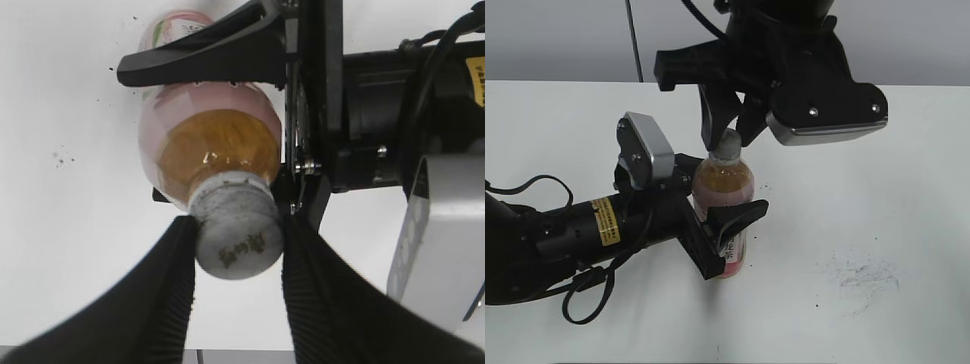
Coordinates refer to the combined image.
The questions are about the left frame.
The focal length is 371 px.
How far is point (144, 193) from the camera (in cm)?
36.5
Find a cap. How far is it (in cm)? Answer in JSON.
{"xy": [237, 234], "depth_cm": 10.9}
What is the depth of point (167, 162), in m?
0.146
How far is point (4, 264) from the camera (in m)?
0.373
